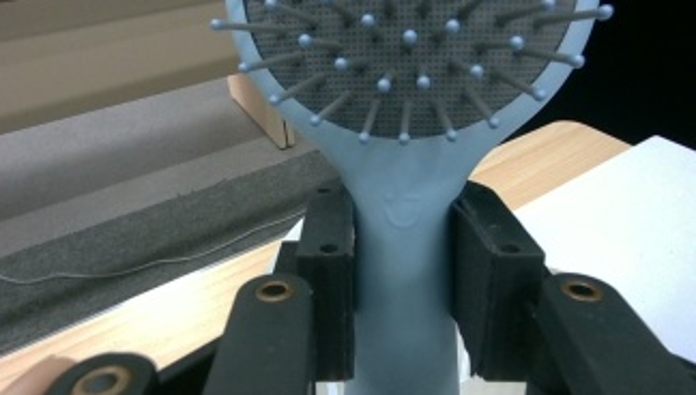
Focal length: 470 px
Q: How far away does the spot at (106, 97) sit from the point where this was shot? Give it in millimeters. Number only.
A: 1411
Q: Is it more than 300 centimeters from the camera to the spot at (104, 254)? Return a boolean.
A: False
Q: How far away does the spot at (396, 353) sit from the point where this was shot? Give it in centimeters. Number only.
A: 9.6
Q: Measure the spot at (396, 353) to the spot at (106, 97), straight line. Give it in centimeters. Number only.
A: 154.3
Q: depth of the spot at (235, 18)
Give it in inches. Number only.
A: 3.4
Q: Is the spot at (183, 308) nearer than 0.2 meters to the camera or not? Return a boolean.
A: False
